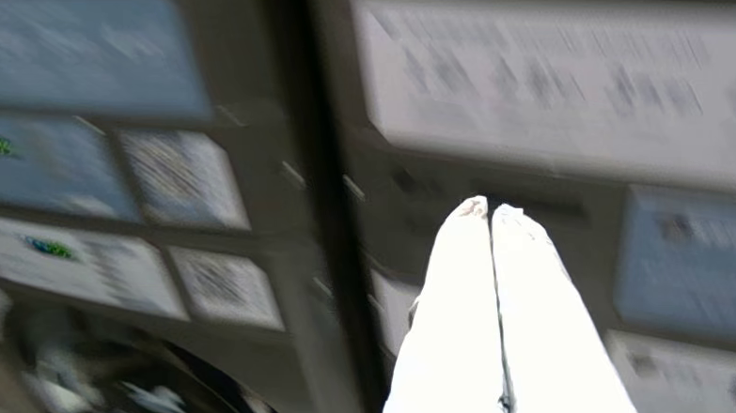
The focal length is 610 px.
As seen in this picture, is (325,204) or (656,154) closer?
(656,154)

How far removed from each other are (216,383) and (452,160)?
505 mm

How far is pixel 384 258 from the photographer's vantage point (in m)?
0.511

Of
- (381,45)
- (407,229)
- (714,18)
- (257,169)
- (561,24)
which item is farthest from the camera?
(257,169)

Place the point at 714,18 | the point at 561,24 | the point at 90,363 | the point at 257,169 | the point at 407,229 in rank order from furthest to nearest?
1. the point at 90,363
2. the point at 257,169
3. the point at 407,229
4. the point at 561,24
5. the point at 714,18

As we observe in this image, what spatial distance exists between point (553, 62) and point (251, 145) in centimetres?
26.7

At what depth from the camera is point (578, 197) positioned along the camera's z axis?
39.1cm

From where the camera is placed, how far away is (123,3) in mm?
459

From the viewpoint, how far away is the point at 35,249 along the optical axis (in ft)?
2.321

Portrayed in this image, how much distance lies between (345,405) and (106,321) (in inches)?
12.05

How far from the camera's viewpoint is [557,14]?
0.329m

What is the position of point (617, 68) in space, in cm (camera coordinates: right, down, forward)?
(13.5, -7.5, 33.1)

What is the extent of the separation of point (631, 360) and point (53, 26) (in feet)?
1.646

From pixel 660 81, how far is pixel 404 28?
14.7 centimetres

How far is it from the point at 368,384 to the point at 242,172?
1.076 feet

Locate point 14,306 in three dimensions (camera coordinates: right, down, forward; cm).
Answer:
(-45.1, 13.1, 83.6)

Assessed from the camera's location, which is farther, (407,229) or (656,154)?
(407,229)

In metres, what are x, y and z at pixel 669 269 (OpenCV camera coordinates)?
(0.202, 0.042, 0.394)

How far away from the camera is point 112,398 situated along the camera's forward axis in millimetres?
936

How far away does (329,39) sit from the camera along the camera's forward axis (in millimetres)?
405

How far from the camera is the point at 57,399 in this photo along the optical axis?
1.018m

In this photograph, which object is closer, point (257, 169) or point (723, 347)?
point (723, 347)

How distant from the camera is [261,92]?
1.635 feet
